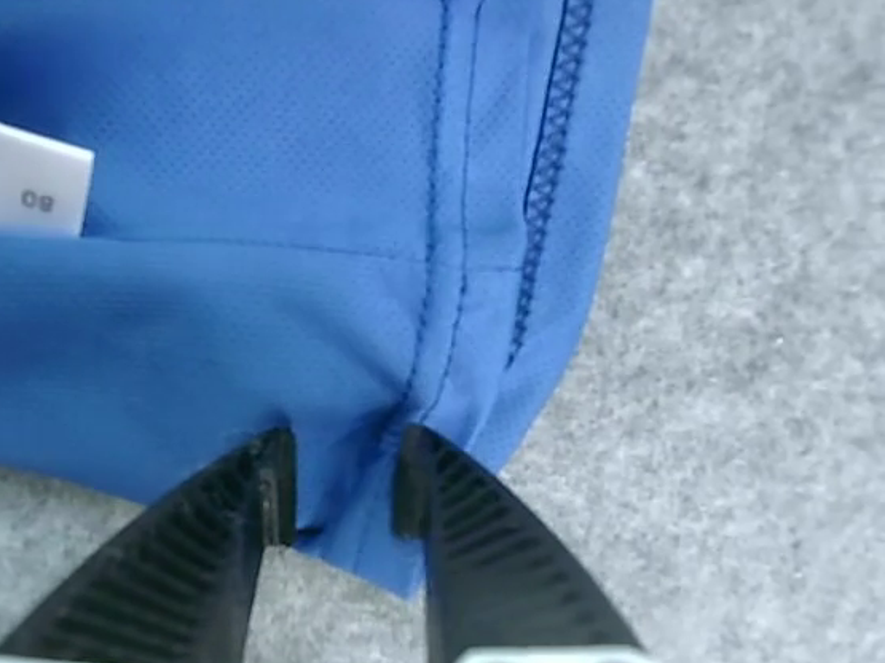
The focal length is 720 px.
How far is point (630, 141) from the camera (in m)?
0.129
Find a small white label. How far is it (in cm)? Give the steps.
Location: (37, 180)
Opposite edges: (32, 234), (42, 136)
Size in the image = √((42 − 32)² + (234 − 136)²) = 99 px
True size ≈ 1.5 cm
Distance = focal length × true size / size in the image = 720 × 1.5 / 99 = 10.9 cm
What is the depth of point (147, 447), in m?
0.120
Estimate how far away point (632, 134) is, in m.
0.129
